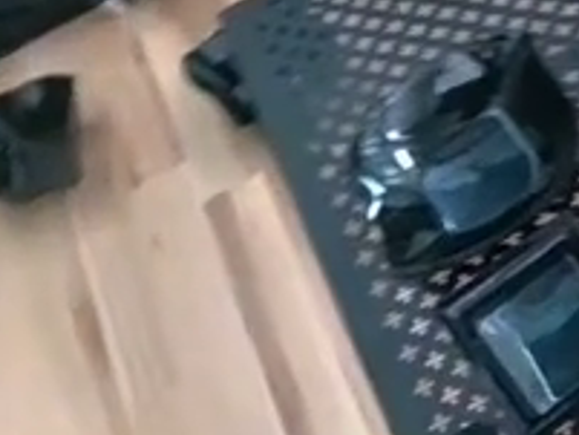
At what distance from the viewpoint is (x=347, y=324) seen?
0.379 metres

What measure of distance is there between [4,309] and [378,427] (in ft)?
0.929

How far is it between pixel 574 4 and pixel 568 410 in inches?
7.46

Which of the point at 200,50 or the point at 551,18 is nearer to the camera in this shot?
the point at 551,18

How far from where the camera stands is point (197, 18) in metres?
0.738

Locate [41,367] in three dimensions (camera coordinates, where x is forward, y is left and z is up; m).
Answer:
(0.641, 0.149, -0.096)

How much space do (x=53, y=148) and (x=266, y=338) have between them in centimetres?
21.9

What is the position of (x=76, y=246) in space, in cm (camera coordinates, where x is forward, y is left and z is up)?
(67.7, 13.4, -2.1)

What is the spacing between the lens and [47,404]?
0.624 m

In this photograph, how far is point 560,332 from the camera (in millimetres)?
321

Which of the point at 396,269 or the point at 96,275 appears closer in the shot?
the point at 396,269

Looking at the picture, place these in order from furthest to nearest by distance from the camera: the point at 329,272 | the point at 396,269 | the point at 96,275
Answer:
the point at 96,275, the point at 329,272, the point at 396,269

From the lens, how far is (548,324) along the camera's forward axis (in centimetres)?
32.5

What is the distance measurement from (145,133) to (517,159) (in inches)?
15.40

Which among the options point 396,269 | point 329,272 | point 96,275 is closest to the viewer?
point 396,269

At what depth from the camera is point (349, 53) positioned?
1.463 ft

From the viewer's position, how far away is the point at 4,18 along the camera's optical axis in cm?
78.4

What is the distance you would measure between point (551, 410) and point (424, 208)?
0.294 feet

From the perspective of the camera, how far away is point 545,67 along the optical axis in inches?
14.16

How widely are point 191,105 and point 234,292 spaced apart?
0.158m

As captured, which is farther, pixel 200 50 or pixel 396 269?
pixel 200 50

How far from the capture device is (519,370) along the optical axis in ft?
1.061

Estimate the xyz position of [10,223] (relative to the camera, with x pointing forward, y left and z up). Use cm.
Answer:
(71.4, 18.2, -0.6)
